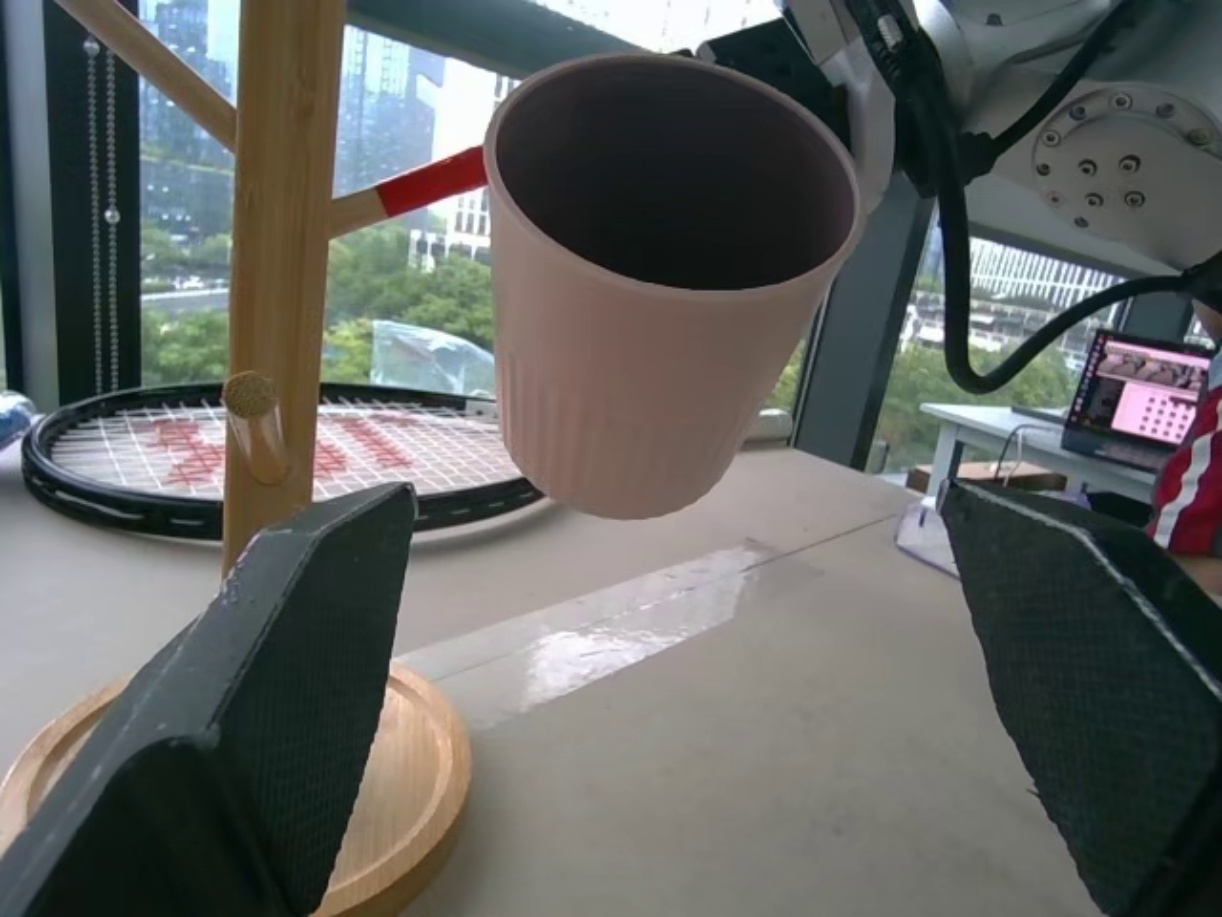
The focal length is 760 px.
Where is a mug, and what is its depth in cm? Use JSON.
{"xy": [659, 289], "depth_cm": 12.6}
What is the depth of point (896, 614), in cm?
43.9
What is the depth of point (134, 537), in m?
0.360
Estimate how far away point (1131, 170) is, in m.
0.245
